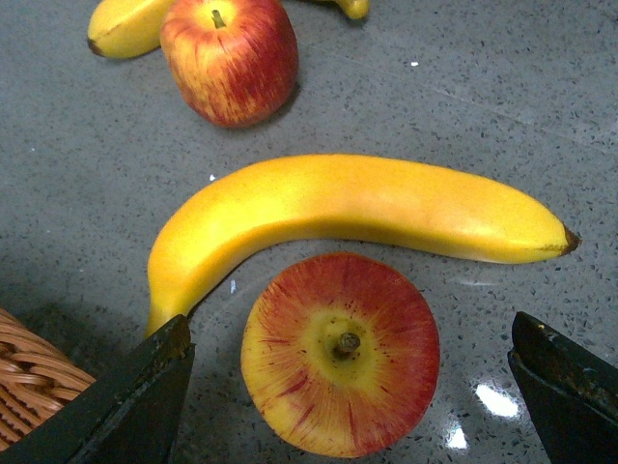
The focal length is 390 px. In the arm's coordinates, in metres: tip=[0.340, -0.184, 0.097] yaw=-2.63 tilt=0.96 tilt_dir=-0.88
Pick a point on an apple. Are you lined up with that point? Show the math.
Apple: at (341, 380)
Spot straight below the gripper: (351, 332)
Gap right in the image ≈ -0.003 m
Gap up in the image ≈ -0.014 m
Image right, in the arm's axes = (cos(yaw), sin(yaw)) = (cos(-2.63), sin(-2.63)) = (-0.872, -0.490)
Image up, in the arm's axes = (-sin(yaw), cos(yaw)) = (0.490, -0.872)
Move = gap right · image right + gap up · image up = -0.003 · (-0.872, -0.490) + (-0.014) · (0.490, -0.872) = (-0.004, 0.014) m
Goal = tip + move = (0.340, -0.184) + (-0.004, 0.014) = (0.336, -0.170) m
Distance to move = √((-0.004)² + 0.014²) = 0.015 m
Lined up (within 0.02 m)? 0.015 < 0.02, so yes
